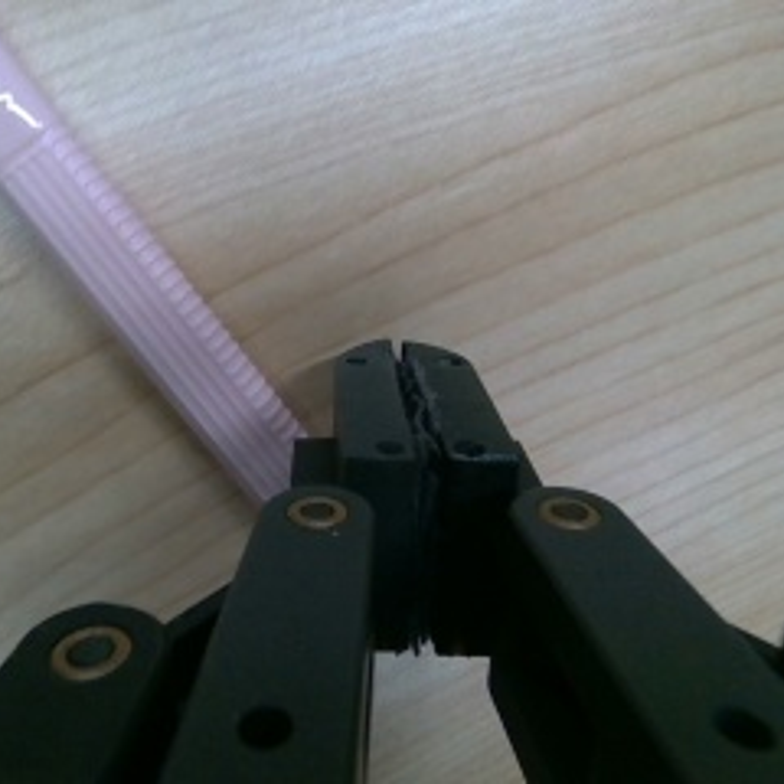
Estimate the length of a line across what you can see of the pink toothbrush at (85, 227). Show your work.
Real span ≈ 1.1 cm
Endpoints: (56, 251), (122, 198)
Span in the image = √((122 - 56)² + (251 - 198)²) = 85 px
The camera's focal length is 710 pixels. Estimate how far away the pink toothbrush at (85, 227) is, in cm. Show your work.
Depth = focal length · real span / span in the image = 710 · 1.1 / 85 = 9.2 cm
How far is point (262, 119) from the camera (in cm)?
9.9
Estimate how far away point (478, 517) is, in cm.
7.8
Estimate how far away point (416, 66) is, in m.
0.103
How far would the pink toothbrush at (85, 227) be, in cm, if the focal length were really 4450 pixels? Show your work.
Depth = focal length · real span / span in the image = 4450 · 1.1 / 85 = 57.6 cm
